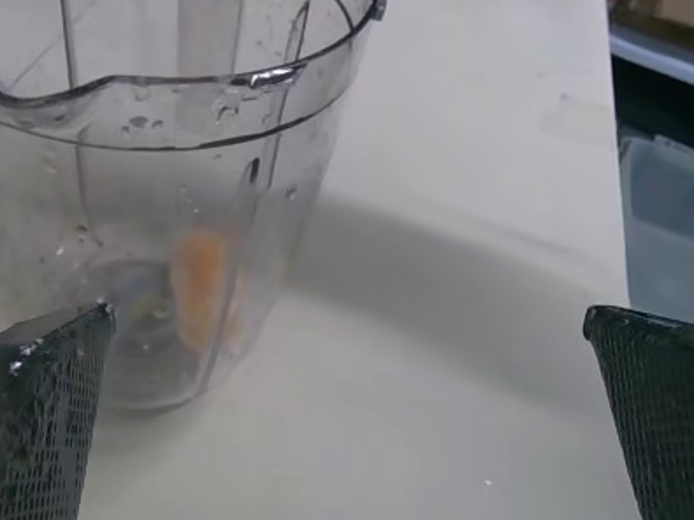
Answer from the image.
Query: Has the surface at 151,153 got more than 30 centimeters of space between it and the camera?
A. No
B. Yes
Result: A
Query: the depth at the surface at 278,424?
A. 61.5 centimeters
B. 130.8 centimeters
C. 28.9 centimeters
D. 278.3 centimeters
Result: C
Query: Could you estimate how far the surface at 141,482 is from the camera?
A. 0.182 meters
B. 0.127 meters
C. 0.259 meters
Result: C
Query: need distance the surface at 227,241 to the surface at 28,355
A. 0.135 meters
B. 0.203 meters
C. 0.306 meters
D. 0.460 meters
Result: A
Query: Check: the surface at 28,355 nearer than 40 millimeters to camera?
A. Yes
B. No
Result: B
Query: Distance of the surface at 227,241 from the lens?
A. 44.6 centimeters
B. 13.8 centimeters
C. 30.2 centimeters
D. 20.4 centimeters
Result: D
